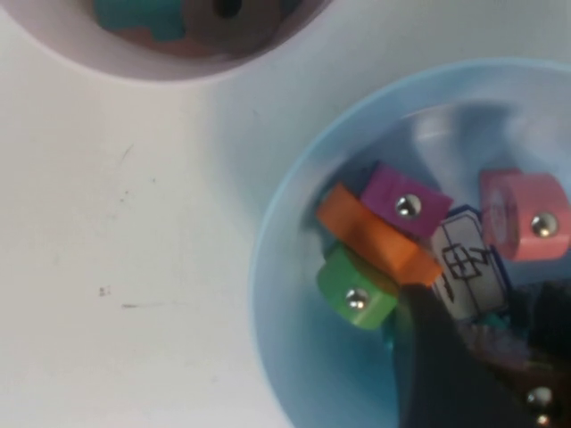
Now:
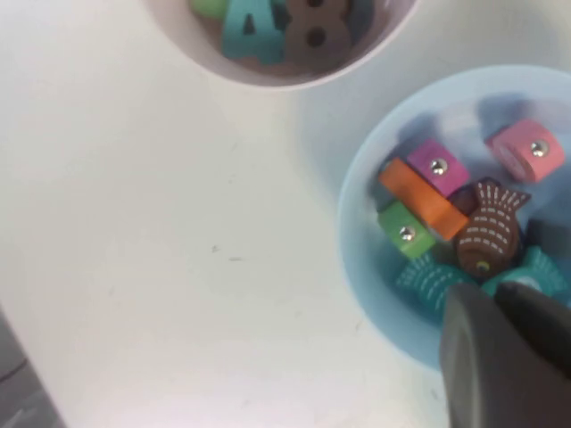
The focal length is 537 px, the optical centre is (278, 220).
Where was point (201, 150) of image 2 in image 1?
[79, 155]
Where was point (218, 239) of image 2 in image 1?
[104, 277]
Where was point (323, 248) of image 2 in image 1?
[245, 293]
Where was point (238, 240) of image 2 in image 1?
[132, 279]
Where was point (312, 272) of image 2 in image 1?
[231, 324]
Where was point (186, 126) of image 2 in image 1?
[58, 121]
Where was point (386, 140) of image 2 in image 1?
[327, 162]
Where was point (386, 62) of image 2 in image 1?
[334, 44]
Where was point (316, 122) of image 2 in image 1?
[237, 123]
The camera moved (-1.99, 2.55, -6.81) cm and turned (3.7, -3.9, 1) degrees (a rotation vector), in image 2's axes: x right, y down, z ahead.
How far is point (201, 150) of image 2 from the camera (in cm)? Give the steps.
Same point in image 1: (79, 155)
Lens distortion: small
Corrected for the turn = (79, 155) rotated by (-3.7, 3.9, -1) degrees = (120, 194)
Parallax in x = 120 − 201 = -81 px
Pixels from centre = 120 − 278 = -158 px
Depth = (focal length × move right − pixels from centre × move ahead) ÷ parallax = (537 × (-1.99) − (-158) × (-6.81)) ÷ (-81) = (-1068.63 − 1075.98) ÷ (-81) = -2144.61 ÷ (-81) = 26.5 cm
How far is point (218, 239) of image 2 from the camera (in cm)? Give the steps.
Same point in image 1: (104, 277)
Lens distortion: small
Corrected for the turn = (104, 277) rotated by (-3.7, 3.9, -1) degrees = (144, 314)
Parallax in y = 314 − 239 = 75 px
Pixels from centre = 314 − 220 = 94 px
Depth = (focal length × move down − pixels from centre × move ahead) ÷ parallax = (537 × 2.55 − 94 × (-6.81)) ÷ 75 = (1369.35 − (-640.14)) ÷ 75 = 2009.49 ÷ 75 = 26.8 cm
